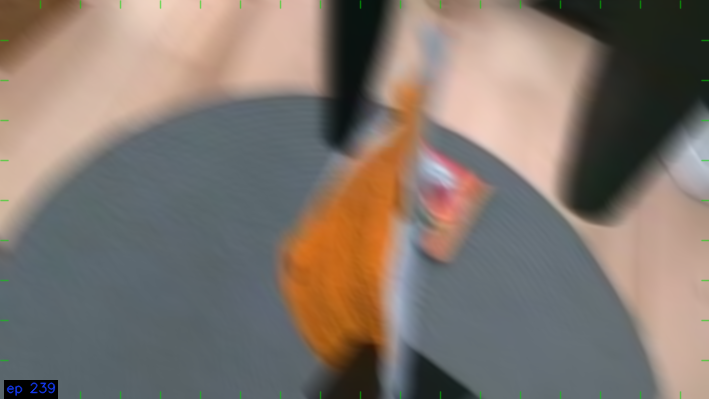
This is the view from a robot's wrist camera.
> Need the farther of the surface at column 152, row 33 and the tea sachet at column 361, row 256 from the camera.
The surface at column 152, row 33, I'd say.
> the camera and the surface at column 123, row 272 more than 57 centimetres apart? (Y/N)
N
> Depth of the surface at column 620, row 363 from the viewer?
Looks like 37.2 centimetres.
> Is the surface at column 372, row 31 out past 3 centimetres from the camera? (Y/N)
Y
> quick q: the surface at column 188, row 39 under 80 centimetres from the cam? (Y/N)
Y
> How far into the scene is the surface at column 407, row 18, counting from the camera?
Depth: 49.6 centimetres.
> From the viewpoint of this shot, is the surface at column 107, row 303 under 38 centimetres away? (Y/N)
Y
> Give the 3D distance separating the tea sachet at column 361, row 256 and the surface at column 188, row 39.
Just about 33.6 centimetres.
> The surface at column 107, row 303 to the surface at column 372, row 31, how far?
The distance is about 25.4 centimetres.
